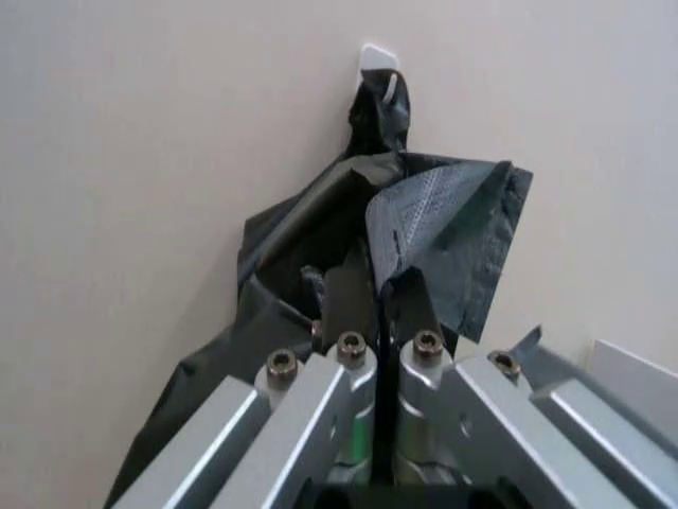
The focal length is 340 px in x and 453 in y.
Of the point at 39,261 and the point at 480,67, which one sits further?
the point at 480,67

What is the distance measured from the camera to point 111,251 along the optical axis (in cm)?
31.6

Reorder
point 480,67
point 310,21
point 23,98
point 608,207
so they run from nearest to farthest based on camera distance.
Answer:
point 23,98
point 310,21
point 480,67
point 608,207

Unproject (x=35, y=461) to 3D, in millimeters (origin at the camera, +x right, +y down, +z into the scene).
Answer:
(-283, 141, 316)

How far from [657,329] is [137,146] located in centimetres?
98.9

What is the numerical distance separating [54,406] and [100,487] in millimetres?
78

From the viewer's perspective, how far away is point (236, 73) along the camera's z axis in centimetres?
33.6

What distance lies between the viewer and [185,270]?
0.345m

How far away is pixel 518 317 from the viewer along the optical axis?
0.552m

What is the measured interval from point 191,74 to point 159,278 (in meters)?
0.150

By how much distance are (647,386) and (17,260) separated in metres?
0.877

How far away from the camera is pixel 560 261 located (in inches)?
22.59

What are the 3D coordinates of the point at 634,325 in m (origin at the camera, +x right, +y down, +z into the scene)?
(0.603, 0.100, 0.696)

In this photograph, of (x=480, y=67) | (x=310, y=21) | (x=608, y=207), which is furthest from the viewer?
(x=608, y=207)

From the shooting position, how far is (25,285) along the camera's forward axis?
294 millimetres

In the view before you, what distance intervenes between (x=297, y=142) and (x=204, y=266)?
0.453 ft

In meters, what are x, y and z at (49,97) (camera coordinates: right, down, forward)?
(-0.242, -0.102, 0.281)

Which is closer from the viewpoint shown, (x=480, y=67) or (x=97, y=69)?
(x=97, y=69)

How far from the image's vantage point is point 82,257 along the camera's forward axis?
0.307m

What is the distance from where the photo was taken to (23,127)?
10.93 inches

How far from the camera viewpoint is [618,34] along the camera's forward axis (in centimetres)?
53.9

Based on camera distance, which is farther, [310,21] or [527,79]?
[527,79]

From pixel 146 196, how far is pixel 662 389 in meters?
0.791
